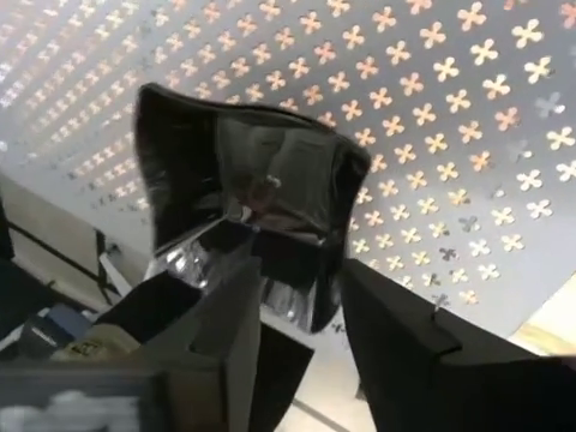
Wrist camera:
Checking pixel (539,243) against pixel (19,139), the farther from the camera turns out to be pixel (19,139).
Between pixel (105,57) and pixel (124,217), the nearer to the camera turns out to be pixel (105,57).
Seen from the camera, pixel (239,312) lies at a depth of 0.07 meters.
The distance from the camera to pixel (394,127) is 0.14 meters.
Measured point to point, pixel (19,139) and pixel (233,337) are 0.24 meters apart.
